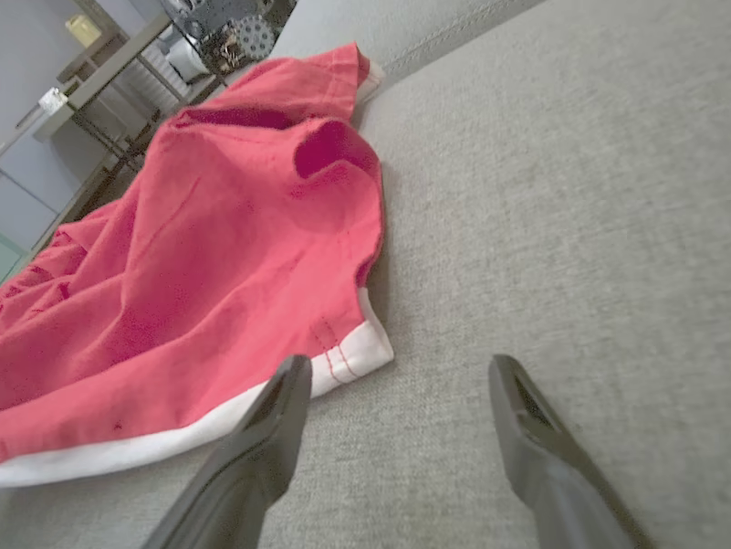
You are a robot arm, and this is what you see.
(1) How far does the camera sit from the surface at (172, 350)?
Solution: 174 mm
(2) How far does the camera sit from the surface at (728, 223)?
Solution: 99 mm
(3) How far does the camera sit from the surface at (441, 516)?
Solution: 94 mm
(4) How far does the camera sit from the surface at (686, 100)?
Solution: 130 mm
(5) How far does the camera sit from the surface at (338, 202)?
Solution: 188 mm
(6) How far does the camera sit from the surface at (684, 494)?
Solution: 72 mm
